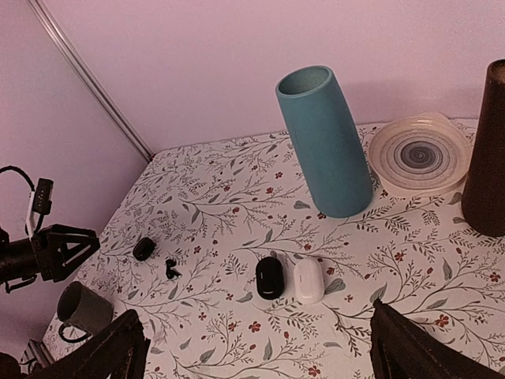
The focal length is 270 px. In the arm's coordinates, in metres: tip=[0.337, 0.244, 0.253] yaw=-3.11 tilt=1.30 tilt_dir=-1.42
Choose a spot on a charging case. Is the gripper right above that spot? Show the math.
Charging case: pixel (308, 275)
Spot straight below the gripper: (345, 375)
Offset right in the image ≈ -0.023 m
Offset up in the image ≈ 0.134 m
Image right, in the arm's axes = (cos(yaw), sin(yaw)) = (cos(-3.11), sin(-3.11)) = (-1.000, -0.032)
Image up, in the arm's axes = (-sin(yaw), cos(yaw)) = (0.032, -1.000)
Move = offset right × image right + offset up × image up = -0.023 × (-1.000, -0.032) + 0.134 × (0.032, -1.000) = (0.027, -0.133) m
Goal = tip + move = (0.337, 0.244) + (0.027, -0.133) = (0.364, 0.111) m
Length of the move = √(0.027² + (-0.133)²) = 0.136 m
Lined up (within 0.02 m)? 0.136 ≥ 0.02, so no
